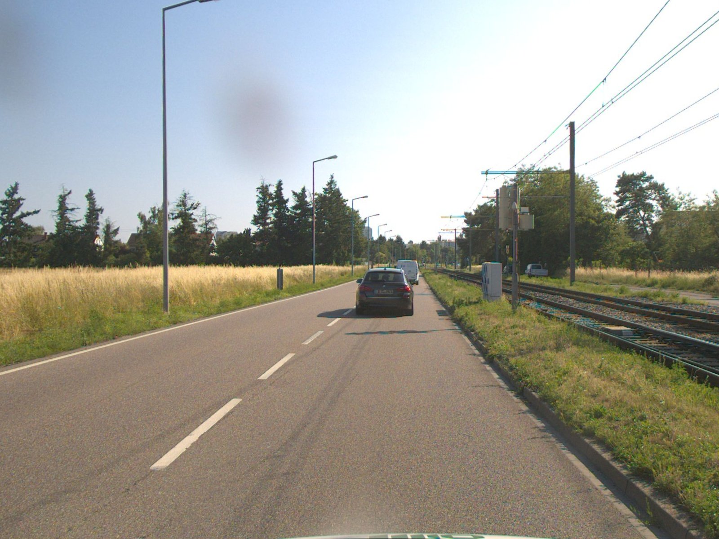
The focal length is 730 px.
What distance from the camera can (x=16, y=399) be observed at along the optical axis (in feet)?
28.1

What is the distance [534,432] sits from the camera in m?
6.92

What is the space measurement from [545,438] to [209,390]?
443 centimetres

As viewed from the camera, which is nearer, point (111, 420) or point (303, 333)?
point (111, 420)

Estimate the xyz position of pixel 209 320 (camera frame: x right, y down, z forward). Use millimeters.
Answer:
(-4252, 1368, 20837)

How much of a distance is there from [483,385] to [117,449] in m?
5.10

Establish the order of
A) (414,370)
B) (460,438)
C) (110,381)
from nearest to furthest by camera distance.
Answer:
(460,438) < (110,381) < (414,370)

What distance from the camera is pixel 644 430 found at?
5.94m

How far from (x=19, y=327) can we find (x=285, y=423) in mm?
9783

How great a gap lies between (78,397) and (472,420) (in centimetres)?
456

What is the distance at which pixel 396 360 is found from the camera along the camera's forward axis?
12.3 metres

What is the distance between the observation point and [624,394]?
736cm

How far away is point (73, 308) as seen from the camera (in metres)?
17.1

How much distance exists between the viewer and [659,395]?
7.06 m

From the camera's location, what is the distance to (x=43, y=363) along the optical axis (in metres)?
11.6

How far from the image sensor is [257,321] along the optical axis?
20706 mm

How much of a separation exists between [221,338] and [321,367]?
493 cm

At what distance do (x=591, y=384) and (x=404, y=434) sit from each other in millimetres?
2461

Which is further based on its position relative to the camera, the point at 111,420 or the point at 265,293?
the point at 265,293

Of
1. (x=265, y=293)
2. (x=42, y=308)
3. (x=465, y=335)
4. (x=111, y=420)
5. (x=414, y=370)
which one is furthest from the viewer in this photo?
(x=265, y=293)

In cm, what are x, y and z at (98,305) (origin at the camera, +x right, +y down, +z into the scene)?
(-659, 86, 1860)

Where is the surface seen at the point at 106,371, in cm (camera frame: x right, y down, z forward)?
(-368, 141, 1072)

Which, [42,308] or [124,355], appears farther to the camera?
[42,308]
